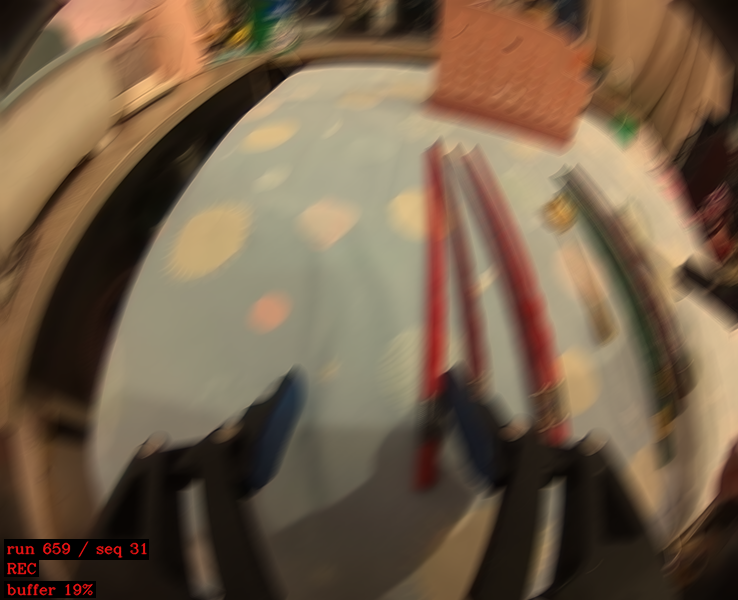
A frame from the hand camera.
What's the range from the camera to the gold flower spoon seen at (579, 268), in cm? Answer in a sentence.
The gold flower spoon seen at (579, 268) appears at a camera distance of 15.5cm.
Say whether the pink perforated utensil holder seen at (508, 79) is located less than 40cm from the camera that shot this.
Yep
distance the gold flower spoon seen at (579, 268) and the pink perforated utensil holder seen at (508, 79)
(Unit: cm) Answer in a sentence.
The distance of the gold flower spoon seen at (579, 268) from the pink perforated utensil holder seen at (508, 79) is about 21.4cm.
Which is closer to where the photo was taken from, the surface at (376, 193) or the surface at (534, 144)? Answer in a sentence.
In this photo, of the surface at (376, 193) and the surface at (534, 144), the one closer to the camera is the surface at (376, 193).
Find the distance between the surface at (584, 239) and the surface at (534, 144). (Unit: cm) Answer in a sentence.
The distance of the surface at (584, 239) from the surface at (534, 144) is about 14.4cm.
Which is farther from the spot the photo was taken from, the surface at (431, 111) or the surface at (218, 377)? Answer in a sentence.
In terms of distance to the camera, between the surface at (431, 111) and the surface at (218, 377) the larger belongs to the surface at (431, 111).
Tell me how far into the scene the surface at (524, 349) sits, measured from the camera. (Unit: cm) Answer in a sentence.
The surface at (524, 349) sits 12.6cm from the camera.
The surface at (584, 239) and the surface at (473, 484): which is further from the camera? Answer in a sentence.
Of the surface at (584, 239) and the surface at (473, 484), the one sitting further away is the surface at (584, 239).
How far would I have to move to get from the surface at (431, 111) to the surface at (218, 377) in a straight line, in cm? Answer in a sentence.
Going straight from the surface at (431, 111) to the surface at (218, 377) covers 31.5cm.
